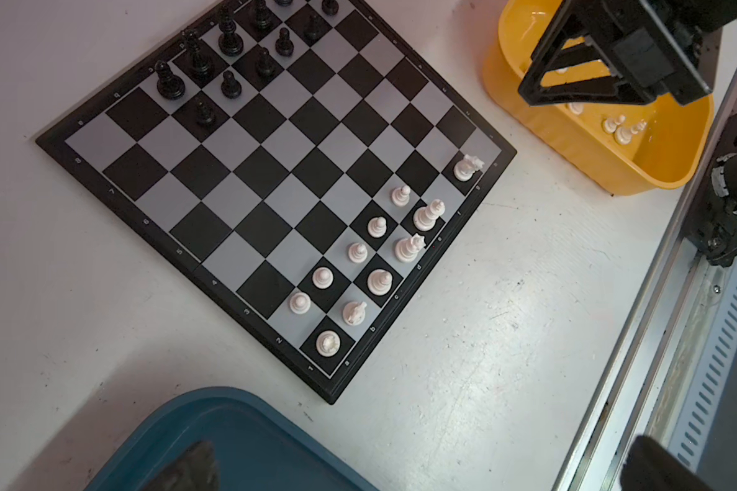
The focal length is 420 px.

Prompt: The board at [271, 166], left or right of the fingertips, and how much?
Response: About 0.117 m to the left.

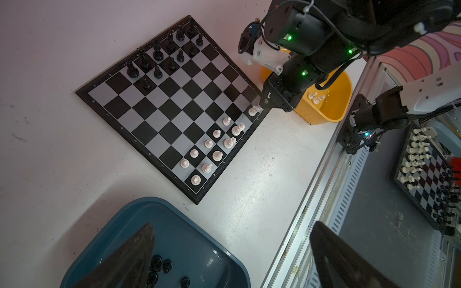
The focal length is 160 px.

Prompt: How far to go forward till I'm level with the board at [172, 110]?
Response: 0.257 m more.

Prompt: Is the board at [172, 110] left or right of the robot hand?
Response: From what I can see, left.

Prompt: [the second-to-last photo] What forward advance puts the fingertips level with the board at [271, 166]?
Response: Around 0.272 m to go.

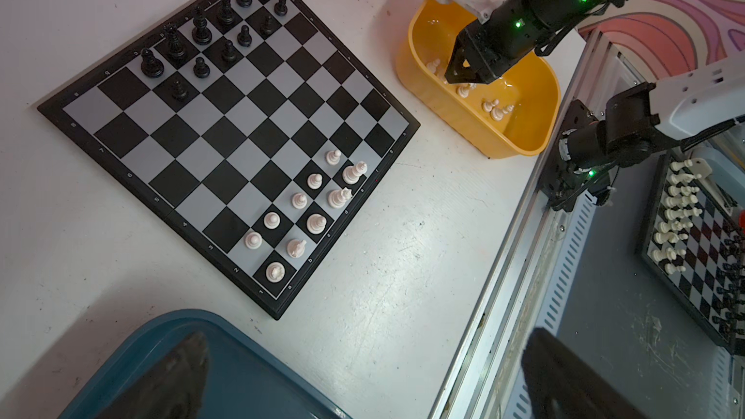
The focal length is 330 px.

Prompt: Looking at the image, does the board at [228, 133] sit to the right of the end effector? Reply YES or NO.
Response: NO

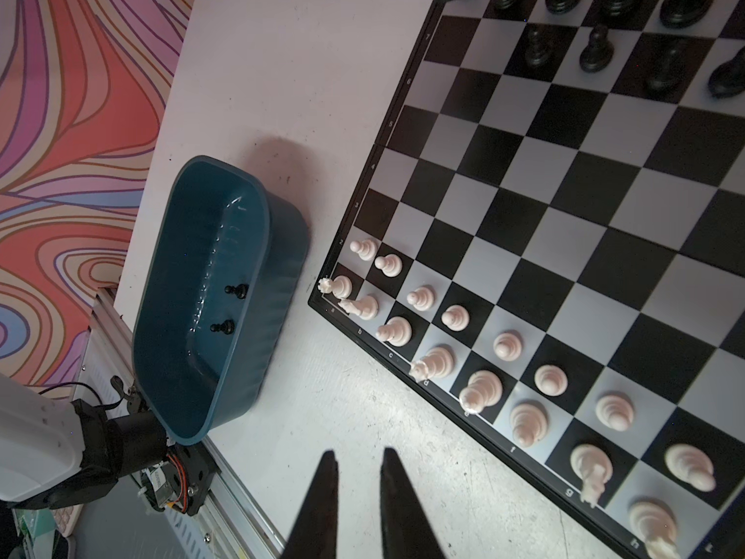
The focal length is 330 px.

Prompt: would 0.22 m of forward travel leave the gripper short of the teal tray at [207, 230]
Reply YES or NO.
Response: YES

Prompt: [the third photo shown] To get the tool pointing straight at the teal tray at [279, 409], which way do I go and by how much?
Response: Shift 0.078 m to the left and 0.250 m down.

